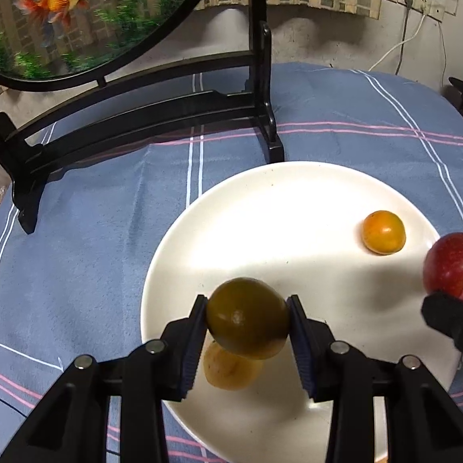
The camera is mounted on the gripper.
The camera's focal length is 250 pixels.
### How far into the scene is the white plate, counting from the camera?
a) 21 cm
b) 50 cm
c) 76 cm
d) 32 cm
a)

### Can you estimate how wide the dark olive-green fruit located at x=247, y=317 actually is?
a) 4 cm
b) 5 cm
a)

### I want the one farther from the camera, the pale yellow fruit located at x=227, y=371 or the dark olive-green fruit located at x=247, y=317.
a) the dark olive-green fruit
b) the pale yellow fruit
b)

